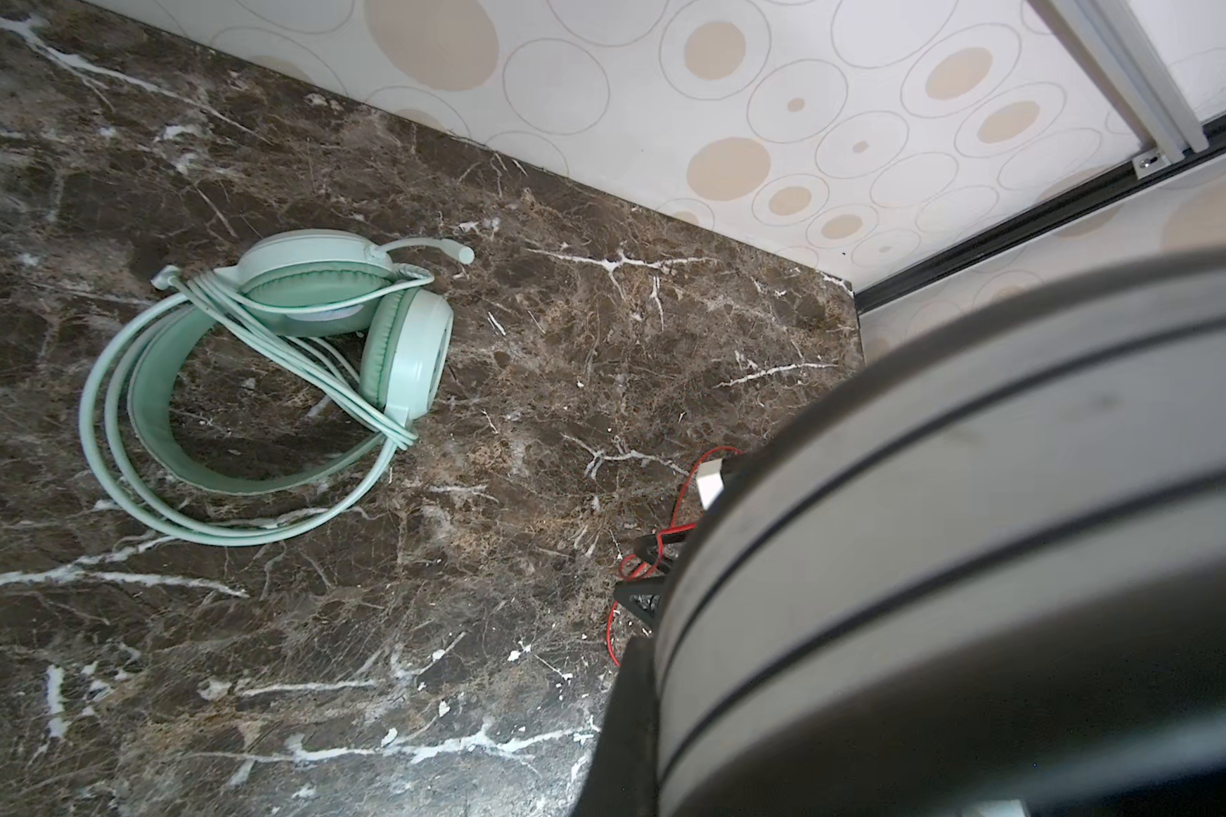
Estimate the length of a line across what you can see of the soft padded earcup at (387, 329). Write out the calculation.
Real size ≈ 7.8 cm
Edge pixels: (367, 400), (399, 292)
Apparent size = √((399 - 367)² + (400 - 292)²) = 113 px
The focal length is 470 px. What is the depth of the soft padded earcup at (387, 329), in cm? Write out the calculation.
Distance from the camera = focal length × real size / apparent size = 470 × 7.8 / 113 = 32.4 cm
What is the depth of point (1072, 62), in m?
0.464
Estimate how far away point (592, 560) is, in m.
0.484
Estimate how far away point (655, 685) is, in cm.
7.5
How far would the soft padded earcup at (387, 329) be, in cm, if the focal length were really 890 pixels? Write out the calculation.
Distance from the camera = focal length × real size / apparent size = 890 × 7.8 / 113 = 61.4 cm
